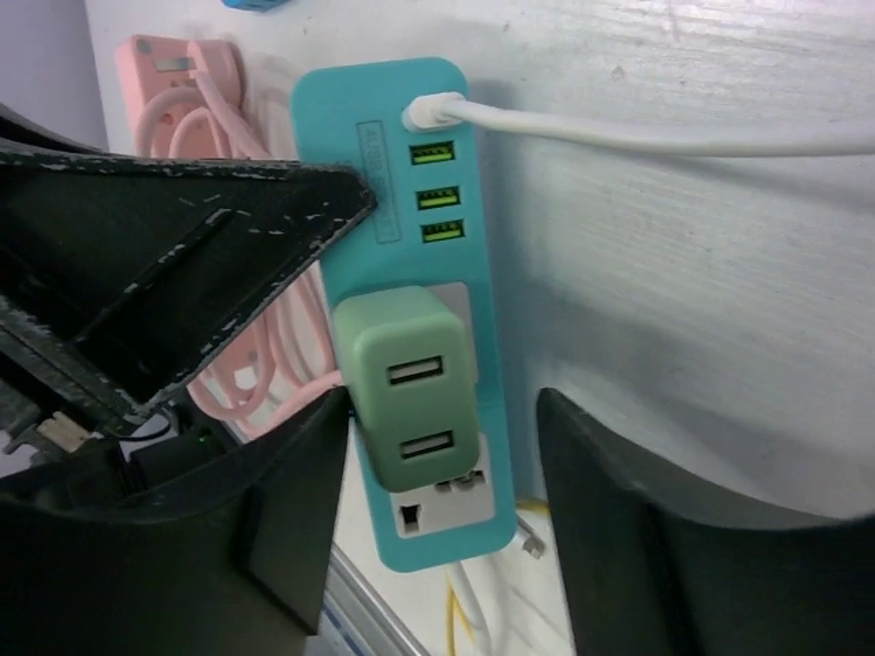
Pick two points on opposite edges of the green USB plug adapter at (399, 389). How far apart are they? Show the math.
Physical span ≈ 2.8 cm
Opposite edges: (353, 398), (474, 375)
Apparent span = √((474 - 353)² + (398 - 375)²) = 123 px
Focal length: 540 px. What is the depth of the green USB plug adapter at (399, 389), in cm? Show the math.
Distance from the camera = focal length · physical span / apparent span = 540 · 2.8 / 123 = 12.3 cm
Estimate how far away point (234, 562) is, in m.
0.07
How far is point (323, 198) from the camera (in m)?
0.14
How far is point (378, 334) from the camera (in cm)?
11.7
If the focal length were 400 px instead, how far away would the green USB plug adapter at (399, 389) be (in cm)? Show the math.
Distance from the camera = focal length · physical span / apparent span = 400 · 2.8 / 123 = 9.1 cm
